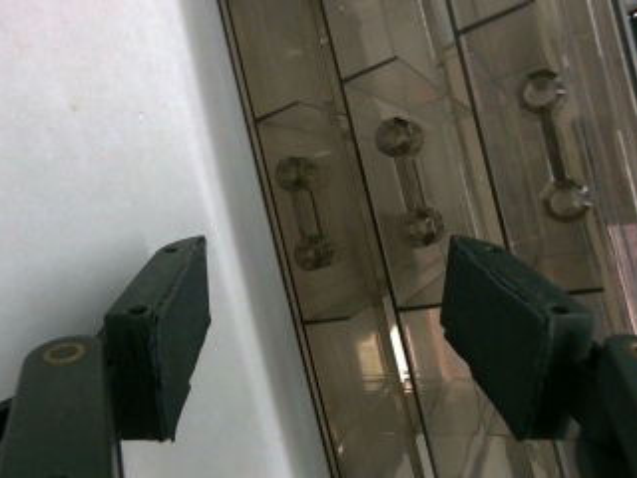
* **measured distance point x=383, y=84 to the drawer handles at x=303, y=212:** 2 in
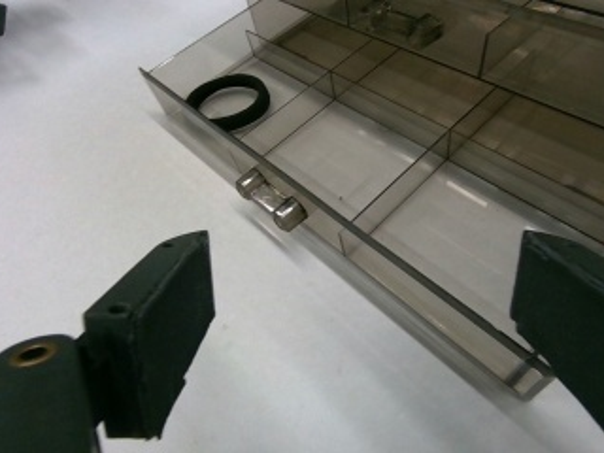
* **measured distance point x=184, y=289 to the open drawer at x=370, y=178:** 5 in
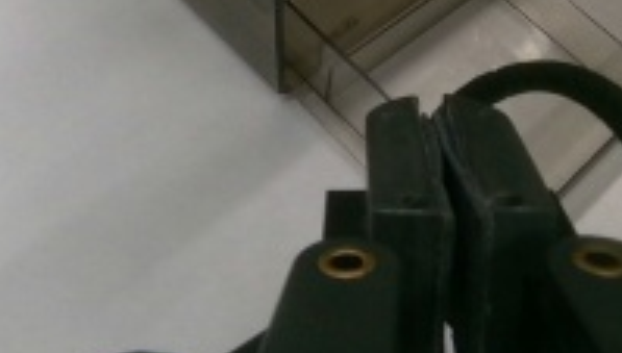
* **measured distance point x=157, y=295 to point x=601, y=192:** 5 in
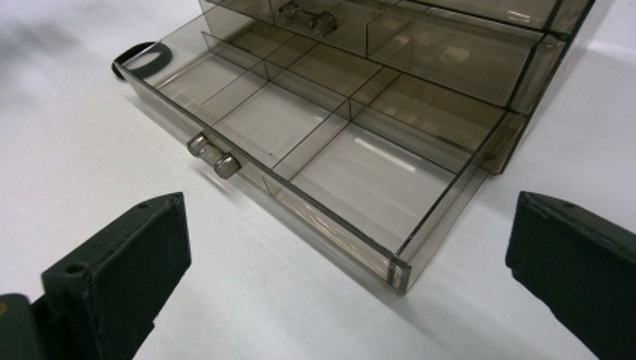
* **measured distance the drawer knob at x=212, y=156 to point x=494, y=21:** 5 in
